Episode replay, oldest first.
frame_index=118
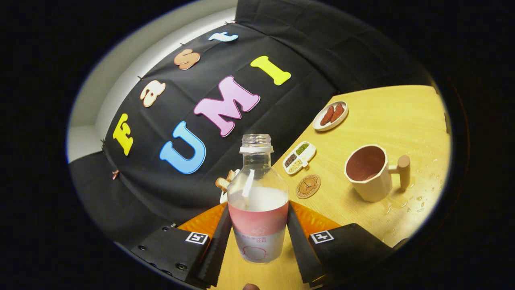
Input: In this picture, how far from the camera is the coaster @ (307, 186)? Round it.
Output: 15 inches.
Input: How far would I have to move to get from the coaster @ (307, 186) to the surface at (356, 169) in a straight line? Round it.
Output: 8 inches.
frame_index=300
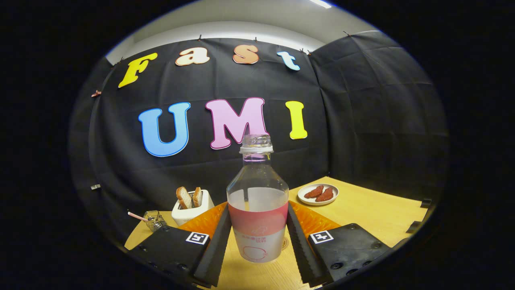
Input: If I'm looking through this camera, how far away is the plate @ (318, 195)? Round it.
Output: 23 inches.
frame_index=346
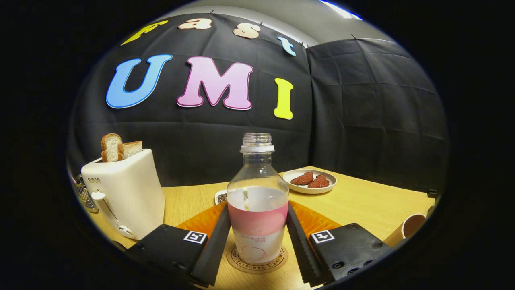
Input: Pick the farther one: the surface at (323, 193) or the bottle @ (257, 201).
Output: The surface at (323, 193).
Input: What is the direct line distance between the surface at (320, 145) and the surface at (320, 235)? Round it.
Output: 41 inches.
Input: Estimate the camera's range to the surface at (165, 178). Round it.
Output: 16 inches.
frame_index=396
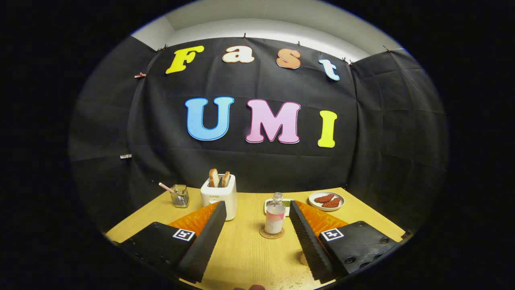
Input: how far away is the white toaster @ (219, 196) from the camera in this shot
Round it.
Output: 16 inches.
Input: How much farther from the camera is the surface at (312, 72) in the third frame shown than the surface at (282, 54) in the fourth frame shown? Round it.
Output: 9 inches.
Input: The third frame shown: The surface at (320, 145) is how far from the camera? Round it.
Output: 40 inches.
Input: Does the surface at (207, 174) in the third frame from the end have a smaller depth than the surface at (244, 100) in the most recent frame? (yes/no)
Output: Yes.
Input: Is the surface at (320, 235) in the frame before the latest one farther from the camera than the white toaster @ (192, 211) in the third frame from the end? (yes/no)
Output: No.
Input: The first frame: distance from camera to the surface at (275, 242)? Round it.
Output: 4 inches.
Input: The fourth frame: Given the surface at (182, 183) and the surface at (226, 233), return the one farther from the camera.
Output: The surface at (182, 183).
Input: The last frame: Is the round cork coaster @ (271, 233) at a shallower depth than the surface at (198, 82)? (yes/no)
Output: Yes.
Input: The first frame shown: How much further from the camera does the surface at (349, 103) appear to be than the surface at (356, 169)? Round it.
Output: 14 inches.
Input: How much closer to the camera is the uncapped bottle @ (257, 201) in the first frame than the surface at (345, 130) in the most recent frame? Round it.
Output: 33 inches.
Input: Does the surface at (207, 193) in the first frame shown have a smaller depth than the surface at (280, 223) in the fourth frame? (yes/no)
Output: No.
